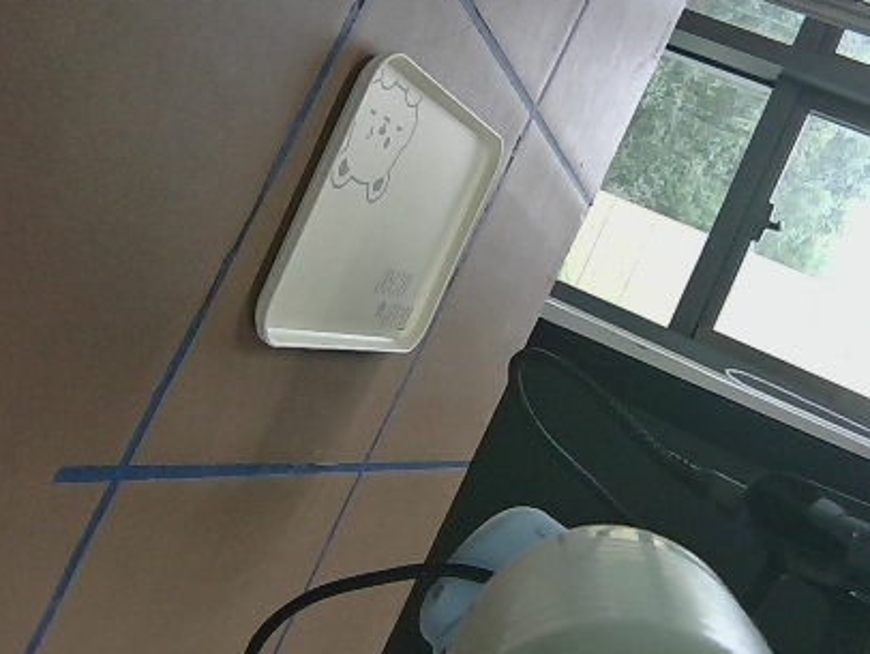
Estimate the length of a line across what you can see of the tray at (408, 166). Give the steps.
Actual size ≈ 22.3 cm
Edge pixels: (327, 349), (444, 89)
Apparent size = sqrt((444 - 327)^2 + (349 - 89)^2) = 285 px
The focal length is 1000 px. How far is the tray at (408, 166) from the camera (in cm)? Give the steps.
Depth = focal length * actual size / apparent size = 1000 * 22.3 / 285 = 78.2 cm
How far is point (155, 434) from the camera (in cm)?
61.2
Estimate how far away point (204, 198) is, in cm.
56.4
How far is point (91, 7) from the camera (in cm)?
43.4
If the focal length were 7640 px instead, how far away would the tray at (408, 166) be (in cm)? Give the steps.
Depth = focal length * actual size / apparent size = 7640 * 22.3 / 285 = 597.8 cm
